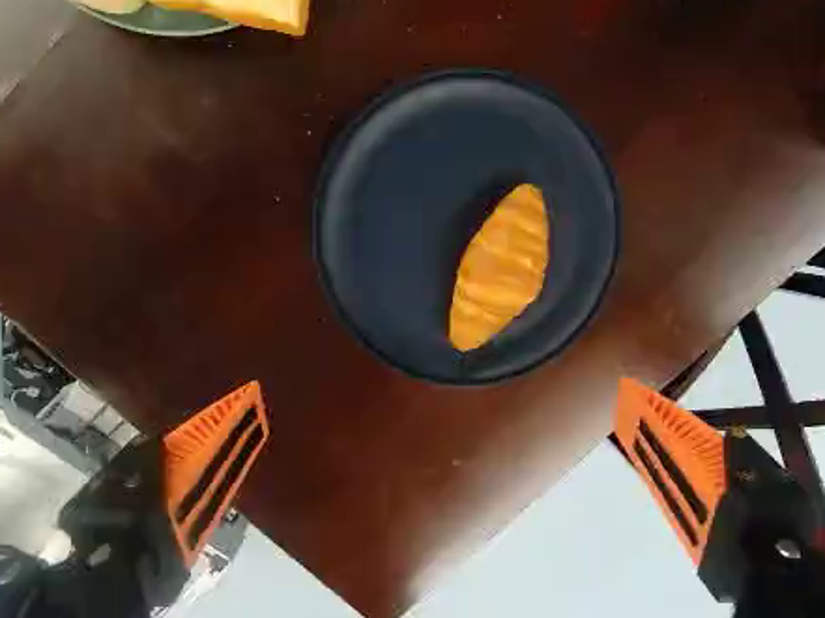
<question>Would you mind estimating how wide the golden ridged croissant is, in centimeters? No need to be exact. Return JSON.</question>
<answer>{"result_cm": 7}</answer>
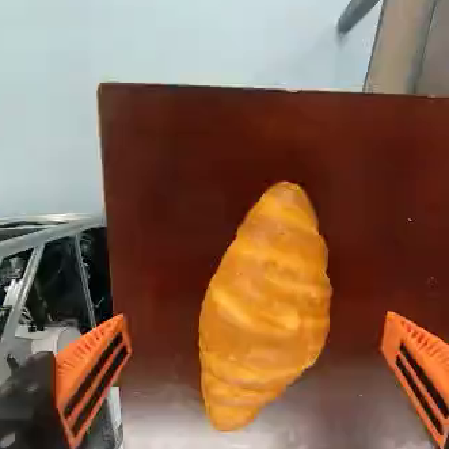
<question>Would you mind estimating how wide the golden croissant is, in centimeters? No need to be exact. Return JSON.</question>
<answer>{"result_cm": 6}</answer>
